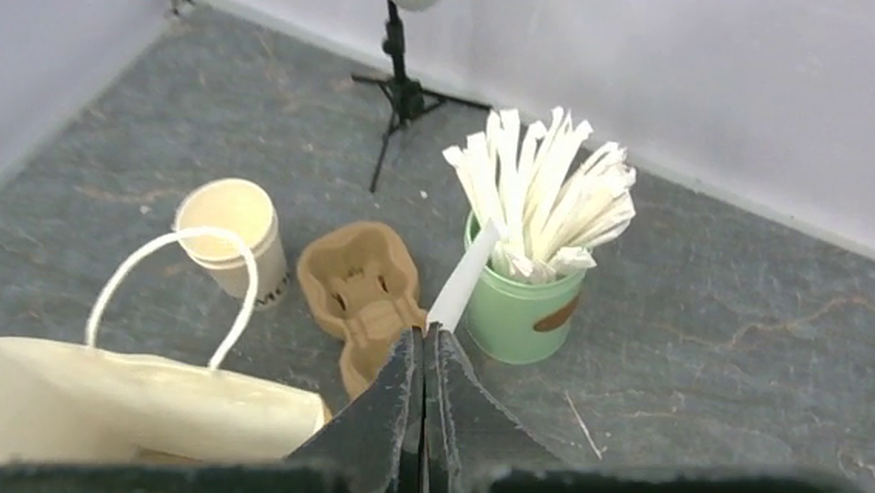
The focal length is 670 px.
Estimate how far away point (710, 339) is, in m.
0.664
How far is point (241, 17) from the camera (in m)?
0.943
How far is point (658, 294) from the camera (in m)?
0.691
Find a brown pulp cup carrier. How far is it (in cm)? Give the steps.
Pixel: (357, 272)
Opposite edges: (319, 325), (418, 281)
Span in pixels = √((418 - 319)² + (325 - 281)²) = 108 px
Real span ≈ 10.0 cm
Depth = focal length × real span / span in pixels = 670 × 10.0 / 108 = 62.0 cm
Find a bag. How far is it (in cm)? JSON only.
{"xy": [43, 401], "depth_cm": 43.8}
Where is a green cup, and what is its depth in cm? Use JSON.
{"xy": [516, 316], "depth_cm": 57.6}
